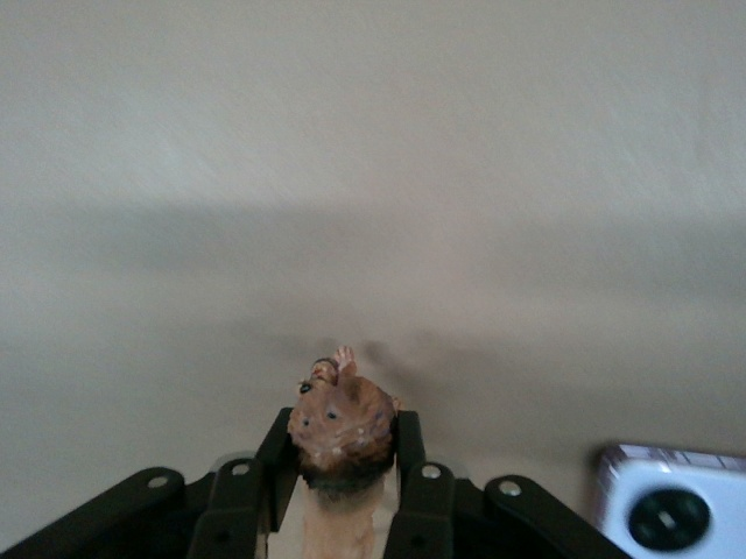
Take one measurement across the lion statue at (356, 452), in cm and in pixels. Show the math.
True size ≈ 2.8 cm
Endpoints: (298, 452), (392, 452)
Apparent size = 392 - 298 = 94 px
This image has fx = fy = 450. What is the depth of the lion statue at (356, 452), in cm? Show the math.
Distance from the camera = focal length * true size / apparent size = 450 * 2.8 / 94 = 13.4 cm
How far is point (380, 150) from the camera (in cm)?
18.8
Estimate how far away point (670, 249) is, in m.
0.177
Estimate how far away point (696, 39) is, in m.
0.163
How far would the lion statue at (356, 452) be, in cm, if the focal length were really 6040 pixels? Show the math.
Distance from the camera = focal length * true size / apparent size = 6040 * 2.8 / 94 = 179.9 cm
